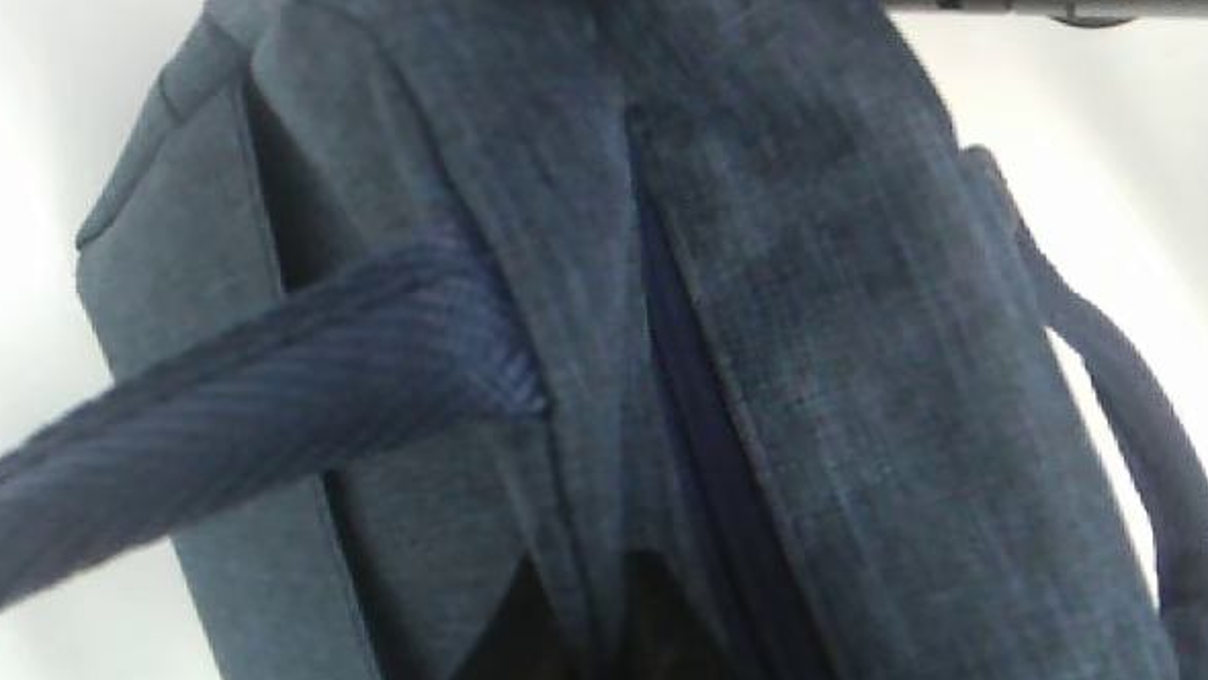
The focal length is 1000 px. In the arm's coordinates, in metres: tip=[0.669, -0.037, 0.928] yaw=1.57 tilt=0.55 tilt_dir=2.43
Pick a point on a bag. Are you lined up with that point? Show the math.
Bag: pixel (842, 310)
Going straight down, the gripper lands at: (365, 499)
Error right in the picture: about 0.018 m
Error up in the picture: about 0.036 m
Picture right, in the arm's axes = (cos(yaw), sin(yaw)) = (cos(1.57), sin(1.57)) = (0.001, 1.000)
Picture up, in the arm's axes = (-sin(yaw), cos(yaw)) = (-1.000, 0.001)
Move = error right * picture right + error up * picture up = 0.018 * (0.001, 1.000) + 0.036 * (-1.000, 0.001) = (-0.036, 0.018) m
New position = tip + move = (0.669, -0.037) + (-0.036, 0.018) = (0.633, -0.019) m
Length of the move = sqrt((-0.036)^2 + 0.018^2) = 0.040 m
Lined up (within 0.02 m)? 0.040 >= 0.02, so no
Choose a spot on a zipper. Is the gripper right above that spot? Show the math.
Zipper: pixel (688, 414)
Going straight down, the gripper lands at: (365, 499)
Error right in the picture: about 0.003 m
Error up in the picture: about 0.025 m
Picture right, in the arm's axes = (cos(yaw), sin(yaw)) = (cos(1.57), sin(1.57)) = (0.001, 1.000)
Picture up, in the arm's axes = (-sin(yaw), cos(yaw)) = (-1.000, 0.001)
Move = error right * picture right + error up * picture up = 0.003 * (0.001, 1.000) + 0.025 * (-1.000, 0.001) = (-0.025, 0.003) m
New position = tip + move = (0.669, -0.037) + (-0.025, 0.003) = (0.644, -0.034) m
Length of the move = sqrt((-0.025)^2 + 0.003^2) = 0.025 m
Lined up (within 0.02 m)? 0.025 >= 0.02, so no
